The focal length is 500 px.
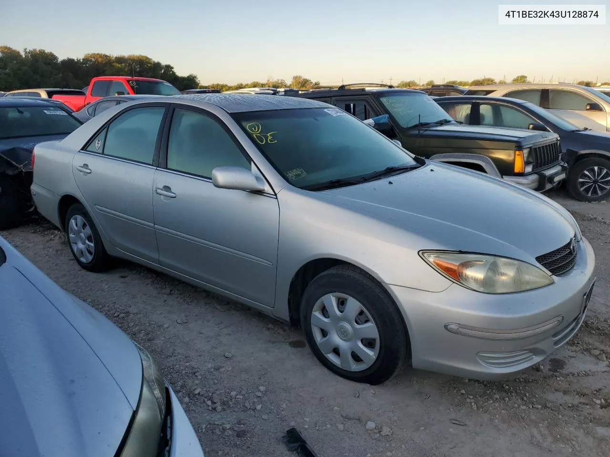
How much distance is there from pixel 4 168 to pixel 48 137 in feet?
3.00

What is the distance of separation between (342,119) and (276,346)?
1897mm

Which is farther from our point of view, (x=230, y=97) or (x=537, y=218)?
(x=230, y=97)

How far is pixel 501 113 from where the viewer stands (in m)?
7.86

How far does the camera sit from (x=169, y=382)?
9.70 feet

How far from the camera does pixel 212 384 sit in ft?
9.64

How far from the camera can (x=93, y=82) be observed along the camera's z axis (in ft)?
48.3

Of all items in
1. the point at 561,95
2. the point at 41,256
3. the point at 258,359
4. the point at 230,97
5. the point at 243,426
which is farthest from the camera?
the point at 561,95

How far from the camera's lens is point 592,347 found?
331 centimetres

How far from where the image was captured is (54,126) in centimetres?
670

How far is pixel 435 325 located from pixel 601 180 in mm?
6257

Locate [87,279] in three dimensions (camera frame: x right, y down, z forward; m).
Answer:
(-1.96, 0.46, 4.48)

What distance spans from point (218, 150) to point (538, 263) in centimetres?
212

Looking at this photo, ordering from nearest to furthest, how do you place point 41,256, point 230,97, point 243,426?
point 243,426, point 230,97, point 41,256

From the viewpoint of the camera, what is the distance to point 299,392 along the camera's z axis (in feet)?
9.39

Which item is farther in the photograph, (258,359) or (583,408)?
(258,359)

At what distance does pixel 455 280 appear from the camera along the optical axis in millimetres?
2451

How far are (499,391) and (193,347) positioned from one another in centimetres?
194

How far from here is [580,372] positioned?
3033 millimetres

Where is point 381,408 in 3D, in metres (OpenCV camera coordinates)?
(0.42, 0.99, 2.73)

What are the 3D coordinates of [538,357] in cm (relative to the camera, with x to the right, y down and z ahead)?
(122, 68, 260)

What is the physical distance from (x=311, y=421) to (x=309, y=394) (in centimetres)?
23

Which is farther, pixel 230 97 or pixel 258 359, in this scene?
pixel 230 97
